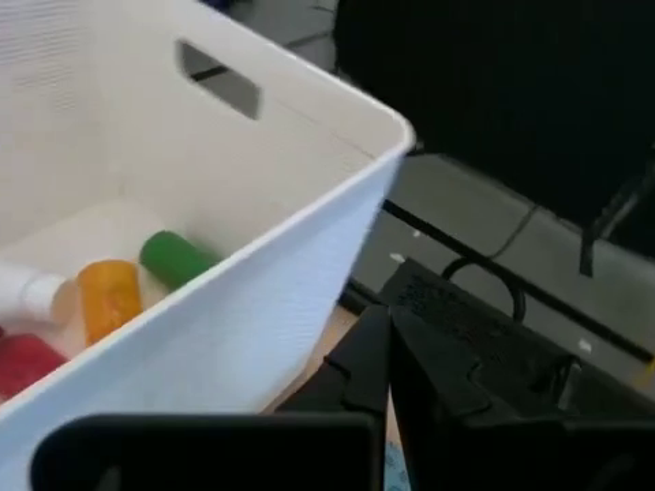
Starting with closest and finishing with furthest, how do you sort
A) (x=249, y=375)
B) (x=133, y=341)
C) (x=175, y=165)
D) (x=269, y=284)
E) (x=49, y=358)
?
(x=133, y=341) < (x=269, y=284) < (x=249, y=375) < (x=49, y=358) < (x=175, y=165)

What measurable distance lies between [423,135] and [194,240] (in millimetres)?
2052

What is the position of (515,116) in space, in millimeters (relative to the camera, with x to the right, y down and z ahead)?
(841, -578, 1945)

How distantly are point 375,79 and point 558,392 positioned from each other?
2195 mm

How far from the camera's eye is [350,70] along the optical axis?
239.5 centimetres

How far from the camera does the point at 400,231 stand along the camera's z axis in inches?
72.19

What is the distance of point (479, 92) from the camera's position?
6.528ft

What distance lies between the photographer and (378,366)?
0.072 meters

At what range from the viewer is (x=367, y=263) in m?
1.671

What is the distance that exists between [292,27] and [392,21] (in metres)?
0.755

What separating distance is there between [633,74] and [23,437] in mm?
2031

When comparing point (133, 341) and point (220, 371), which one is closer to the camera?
point (133, 341)

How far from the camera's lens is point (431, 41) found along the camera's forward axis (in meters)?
2.014

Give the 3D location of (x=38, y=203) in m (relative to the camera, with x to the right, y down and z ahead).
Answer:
(-0.252, -0.036, 0.391)

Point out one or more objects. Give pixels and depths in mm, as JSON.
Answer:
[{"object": "green block", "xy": [176, 255], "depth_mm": 378}]

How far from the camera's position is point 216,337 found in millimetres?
191

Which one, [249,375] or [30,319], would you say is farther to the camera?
[30,319]

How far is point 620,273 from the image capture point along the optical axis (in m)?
1.956
